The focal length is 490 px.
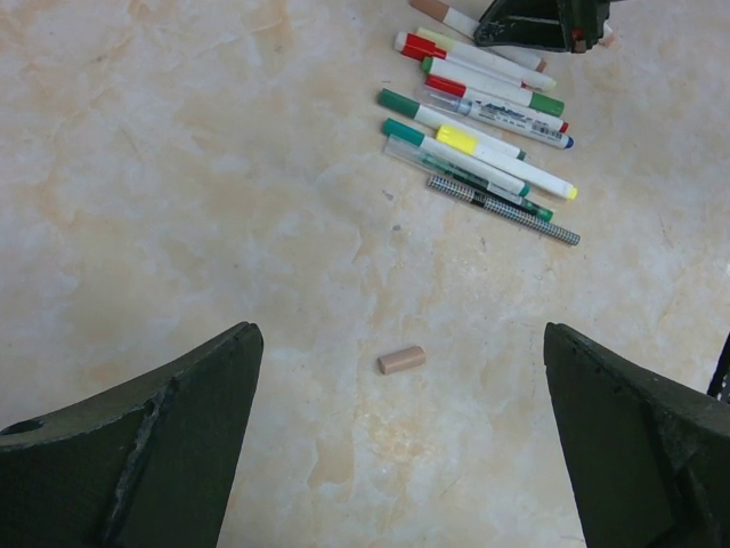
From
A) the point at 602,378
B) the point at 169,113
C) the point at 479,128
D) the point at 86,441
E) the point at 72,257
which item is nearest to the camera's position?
the point at 86,441

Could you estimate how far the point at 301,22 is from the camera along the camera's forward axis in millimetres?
374

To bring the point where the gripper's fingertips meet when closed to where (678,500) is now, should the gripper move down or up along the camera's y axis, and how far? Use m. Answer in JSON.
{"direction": "down", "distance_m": 0.017}

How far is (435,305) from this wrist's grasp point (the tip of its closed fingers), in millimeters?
212

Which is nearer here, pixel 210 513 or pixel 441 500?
pixel 210 513

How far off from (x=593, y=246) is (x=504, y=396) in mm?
145

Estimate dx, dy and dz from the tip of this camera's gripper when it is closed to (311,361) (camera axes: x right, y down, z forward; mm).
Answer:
(-46, 39, 186)

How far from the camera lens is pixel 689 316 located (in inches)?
15.58

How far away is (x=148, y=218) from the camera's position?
33.1 cm

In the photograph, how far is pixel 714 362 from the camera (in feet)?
1.289

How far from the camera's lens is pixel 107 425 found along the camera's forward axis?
0.251 feet

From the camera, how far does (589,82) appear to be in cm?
41.5

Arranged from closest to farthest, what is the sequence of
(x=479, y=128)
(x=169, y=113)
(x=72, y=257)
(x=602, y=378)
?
1. (x=602, y=378)
2. (x=72, y=257)
3. (x=169, y=113)
4. (x=479, y=128)

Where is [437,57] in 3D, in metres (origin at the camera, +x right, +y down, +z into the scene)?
(0.057, -0.168, 0.379)

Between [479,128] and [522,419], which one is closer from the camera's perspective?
[522,419]

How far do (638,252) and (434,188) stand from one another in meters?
0.184

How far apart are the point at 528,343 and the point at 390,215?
14.2cm

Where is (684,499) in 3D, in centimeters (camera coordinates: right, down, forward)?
(5.0, 3.5, 7.2)

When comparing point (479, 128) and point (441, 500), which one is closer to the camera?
point (441, 500)

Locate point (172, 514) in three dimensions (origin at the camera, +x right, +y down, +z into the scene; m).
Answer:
(-0.036, 0.045, 0.095)

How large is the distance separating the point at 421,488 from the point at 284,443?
0.322ft

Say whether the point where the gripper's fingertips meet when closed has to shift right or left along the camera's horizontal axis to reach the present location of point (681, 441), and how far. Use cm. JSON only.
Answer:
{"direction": "right", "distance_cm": 3.9}

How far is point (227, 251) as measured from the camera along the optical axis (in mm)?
337

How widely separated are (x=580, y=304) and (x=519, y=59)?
209 millimetres

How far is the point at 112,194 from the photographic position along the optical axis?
1.080 feet

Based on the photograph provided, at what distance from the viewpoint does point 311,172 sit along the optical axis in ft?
1.168

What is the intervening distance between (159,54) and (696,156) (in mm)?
452
